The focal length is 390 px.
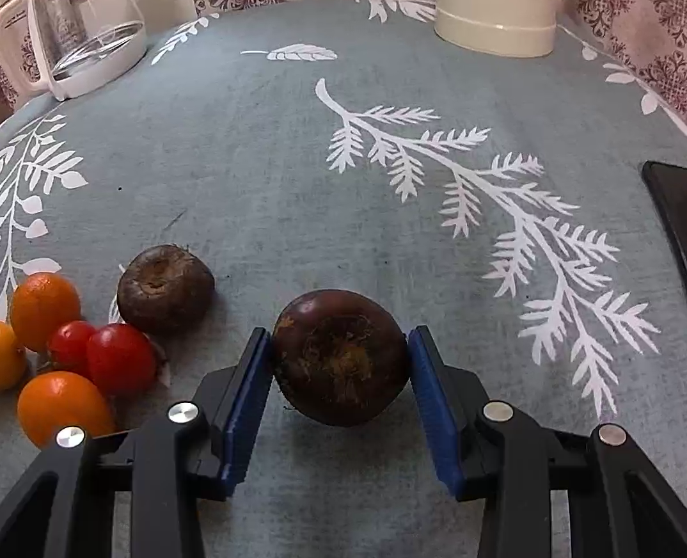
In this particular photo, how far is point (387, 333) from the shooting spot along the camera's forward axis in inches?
4.46

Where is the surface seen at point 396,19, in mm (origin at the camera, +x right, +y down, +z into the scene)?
(59, -280, 359)

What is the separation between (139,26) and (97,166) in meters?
0.294

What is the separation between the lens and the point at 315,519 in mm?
110

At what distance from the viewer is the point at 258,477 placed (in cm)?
12.1

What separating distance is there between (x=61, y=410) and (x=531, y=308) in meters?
0.183

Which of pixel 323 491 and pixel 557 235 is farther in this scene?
pixel 557 235

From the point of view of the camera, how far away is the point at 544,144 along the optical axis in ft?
0.674

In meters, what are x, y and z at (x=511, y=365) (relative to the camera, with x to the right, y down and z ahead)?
(0.062, 0.033, 0.134)

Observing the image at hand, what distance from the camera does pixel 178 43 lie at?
395 millimetres

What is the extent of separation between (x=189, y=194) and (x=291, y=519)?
0.179 m

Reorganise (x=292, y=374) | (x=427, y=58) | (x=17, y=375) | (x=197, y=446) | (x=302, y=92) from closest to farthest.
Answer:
(x=197, y=446) → (x=292, y=374) → (x=17, y=375) → (x=302, y=92) → (x=427, y=58)

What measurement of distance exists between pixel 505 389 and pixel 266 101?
0.800 ft

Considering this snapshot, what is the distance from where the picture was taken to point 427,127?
225mm

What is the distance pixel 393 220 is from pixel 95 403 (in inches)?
5.92

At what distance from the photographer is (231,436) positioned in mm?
74

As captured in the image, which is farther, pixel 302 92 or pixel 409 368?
pixel 302 92

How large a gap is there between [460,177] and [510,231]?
43 mm

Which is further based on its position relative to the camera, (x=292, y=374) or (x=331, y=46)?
(x=331, y=46)

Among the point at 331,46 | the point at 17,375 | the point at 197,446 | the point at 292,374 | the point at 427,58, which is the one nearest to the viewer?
the point at 197,446

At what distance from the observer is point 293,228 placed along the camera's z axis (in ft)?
0.615

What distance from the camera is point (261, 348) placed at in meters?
0.108

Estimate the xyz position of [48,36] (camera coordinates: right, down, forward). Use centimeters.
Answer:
(-36.4, -28.2, 31.0)
